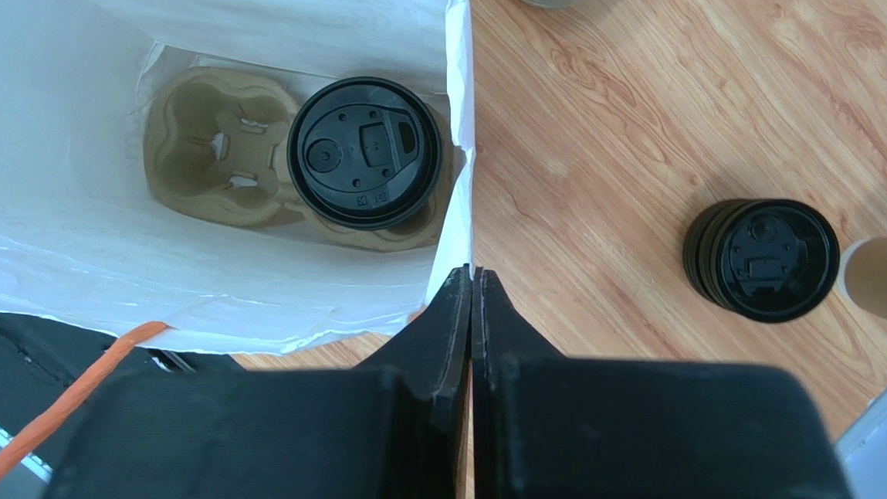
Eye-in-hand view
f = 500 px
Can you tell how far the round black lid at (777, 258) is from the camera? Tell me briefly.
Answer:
Its depth is about 370 mm.
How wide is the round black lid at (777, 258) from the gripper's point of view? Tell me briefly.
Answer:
82 mm wide.
